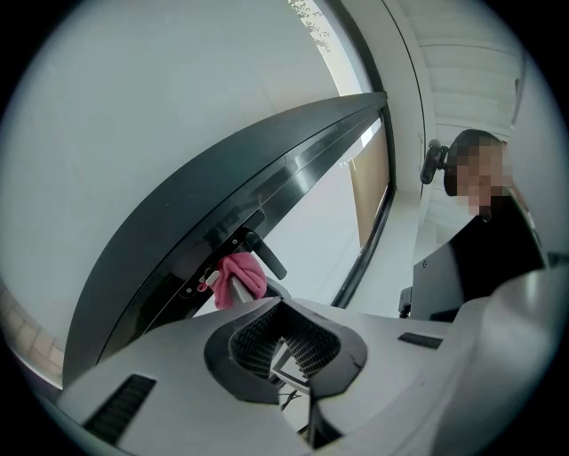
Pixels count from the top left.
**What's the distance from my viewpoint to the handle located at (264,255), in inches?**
Maybe 8.7 inches.

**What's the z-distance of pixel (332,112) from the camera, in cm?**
Maybe 30.3 centimetres.

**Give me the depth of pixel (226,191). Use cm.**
Maybe 17.0 centimetres.

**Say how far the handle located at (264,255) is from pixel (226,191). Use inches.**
Somewhere around 4.6 inches.

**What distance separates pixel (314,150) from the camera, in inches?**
Close to 10.7 inches.

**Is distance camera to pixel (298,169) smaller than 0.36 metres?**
yes

